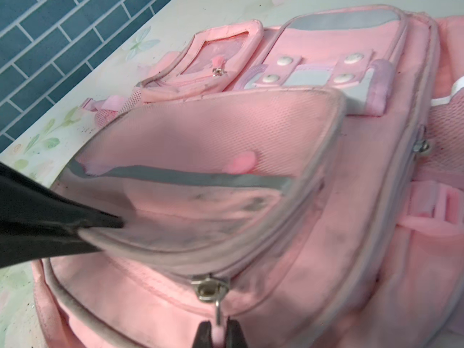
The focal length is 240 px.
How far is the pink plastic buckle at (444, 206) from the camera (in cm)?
14.3
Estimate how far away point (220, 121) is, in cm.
16.4
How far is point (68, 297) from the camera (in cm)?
12.9
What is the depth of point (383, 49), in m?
0.19
